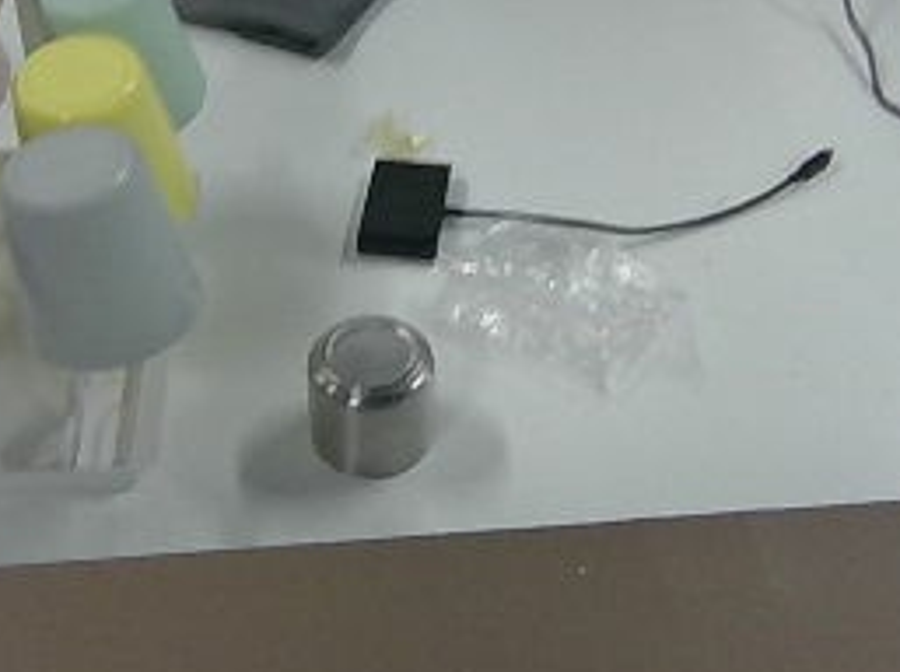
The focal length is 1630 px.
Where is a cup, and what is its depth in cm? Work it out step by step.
Location: (78, 82)
Edge pixels: (22, 64), (178, 144)
Apparent size = sqrt((178 - 22)^2 + (144 - 64)^2) = 175 px
Real size ≈ 8.7 cm
Distance from the camera = focal length * real size / apparent size = 1630 * 8.7 / 175 = 81.0 cm
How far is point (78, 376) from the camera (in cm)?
77.6
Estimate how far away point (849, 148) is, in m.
0.944
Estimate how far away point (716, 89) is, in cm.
98.8
